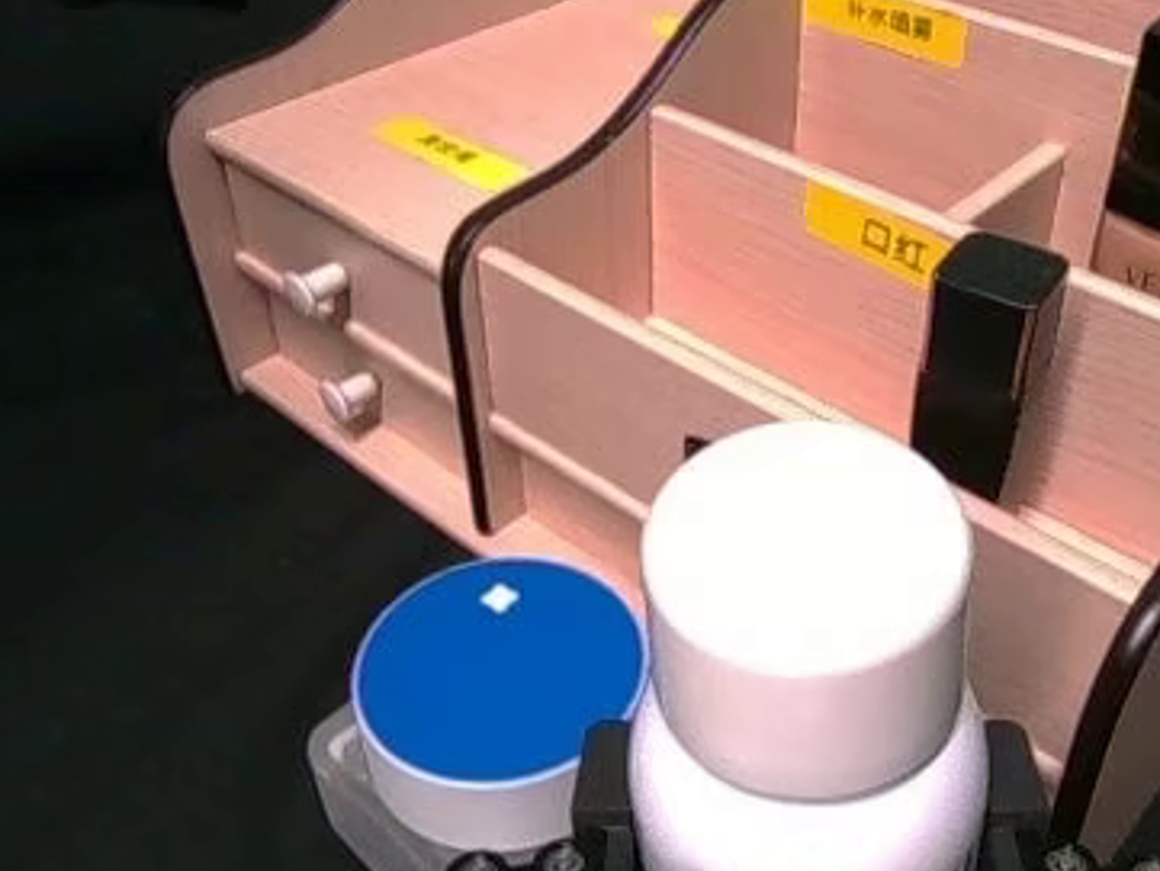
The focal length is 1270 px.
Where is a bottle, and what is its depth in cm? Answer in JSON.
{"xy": [808, 708], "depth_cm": 11.8}
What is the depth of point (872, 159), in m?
0.34
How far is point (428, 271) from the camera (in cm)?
29.2
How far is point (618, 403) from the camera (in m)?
0.27
